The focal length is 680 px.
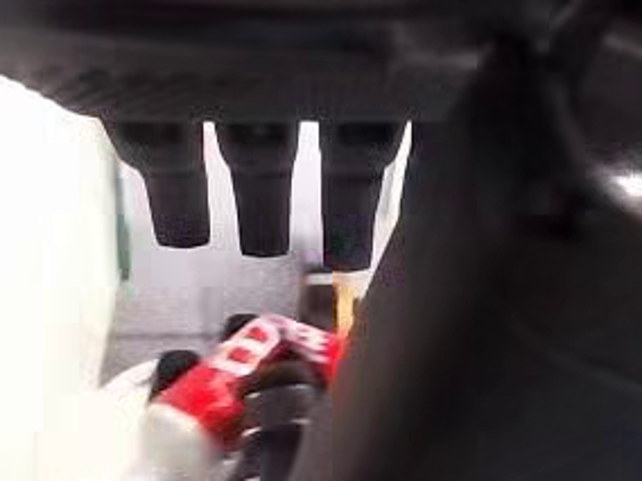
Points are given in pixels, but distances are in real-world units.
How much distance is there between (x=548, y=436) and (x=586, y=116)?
0.090 feet

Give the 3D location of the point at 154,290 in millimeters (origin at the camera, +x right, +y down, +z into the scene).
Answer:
(-212, 65, 872)

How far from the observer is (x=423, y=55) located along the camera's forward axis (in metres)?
0.06

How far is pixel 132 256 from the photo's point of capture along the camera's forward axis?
0.83 metres

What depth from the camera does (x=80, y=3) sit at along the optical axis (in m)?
0.05

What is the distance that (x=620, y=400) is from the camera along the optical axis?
0.06m

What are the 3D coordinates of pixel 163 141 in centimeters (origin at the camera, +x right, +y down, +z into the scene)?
(-3.0, -1.9, 13.1)

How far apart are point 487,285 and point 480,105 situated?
0.02 meters

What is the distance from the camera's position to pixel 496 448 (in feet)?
0.20

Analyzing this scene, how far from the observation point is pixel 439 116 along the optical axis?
0.07 meters

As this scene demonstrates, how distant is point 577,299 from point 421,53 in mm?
25

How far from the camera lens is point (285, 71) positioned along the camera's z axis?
6.5 centimetres

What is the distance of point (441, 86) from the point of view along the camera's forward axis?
0.07 meters

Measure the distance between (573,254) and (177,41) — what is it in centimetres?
3.7

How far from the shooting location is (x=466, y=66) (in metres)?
0.06

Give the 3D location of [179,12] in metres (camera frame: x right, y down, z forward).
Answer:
(-0.011, -0.018, 0.054)
